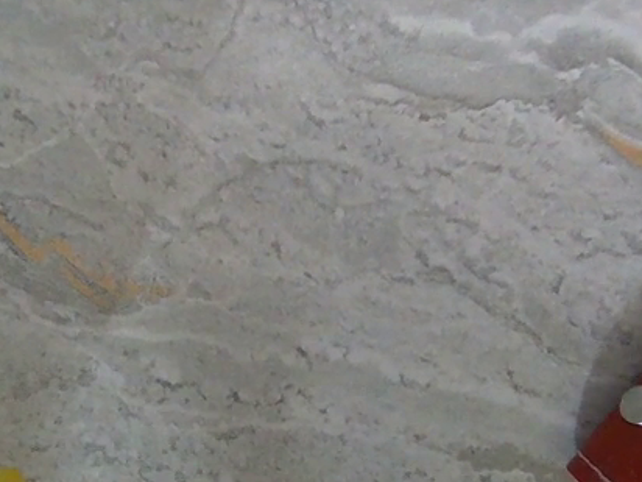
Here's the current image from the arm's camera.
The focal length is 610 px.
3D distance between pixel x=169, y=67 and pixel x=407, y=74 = 3.8 centimetres
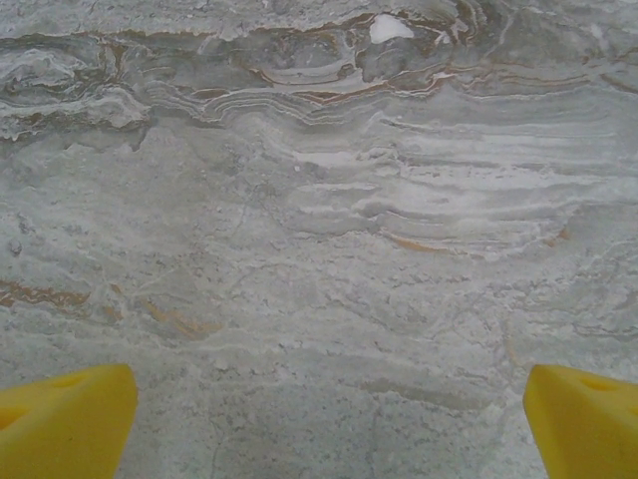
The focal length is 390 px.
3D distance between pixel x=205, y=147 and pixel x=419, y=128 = 9.7 centimetres
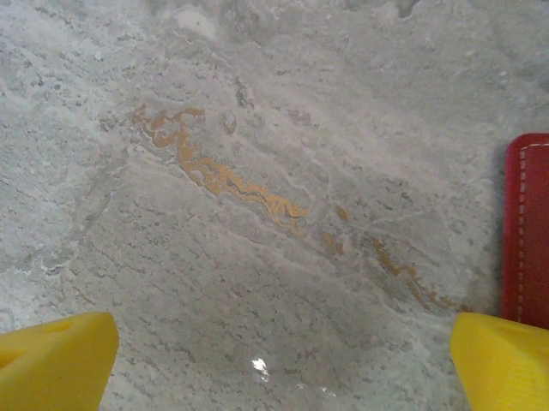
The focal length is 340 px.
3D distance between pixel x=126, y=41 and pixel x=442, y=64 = 10.8 centimetres
